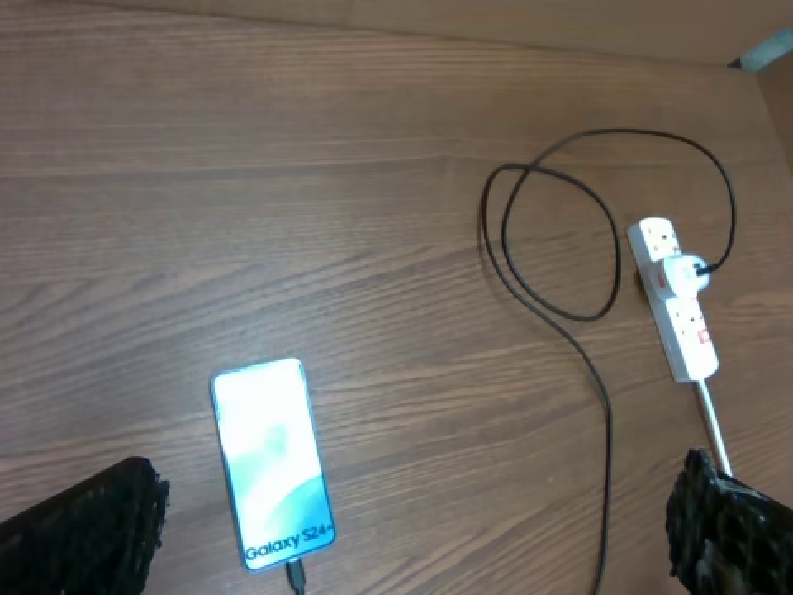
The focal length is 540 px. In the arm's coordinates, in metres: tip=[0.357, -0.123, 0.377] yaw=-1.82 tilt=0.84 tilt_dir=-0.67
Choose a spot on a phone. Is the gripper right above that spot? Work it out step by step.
Phone: pixel (275, 470)
Spot straight below the gripper: (217, 463)
Error right in the image ≈ 0.045 m
Error up in the image ≈ -0.005 m
Image right, in the arm's axes = (cos(yaw), sin(yaw)) = (cos(-1.82), sin(-1.82)) = (-0.247, -0.969)
Image up, in the arm's axes = (-sin(yaw), cos(yaw)) = (0.969, -0.247)
Move = error right * image right + error up * image up = 0.045 * (-0.247, -0.969) + (-0.005) * (0.969, -0.247) = (-0.016, -0.042) m
New position = tip + move = (0.357, -0.123) + (-0.016, -0.042) = (0.341, -0.165) m
Distance to move = sqrt((-0.016)^2 + (-0.042)^2) = 0.045 m
Lined up (within 0.02 m)? 0.045 >= 0.02, so no
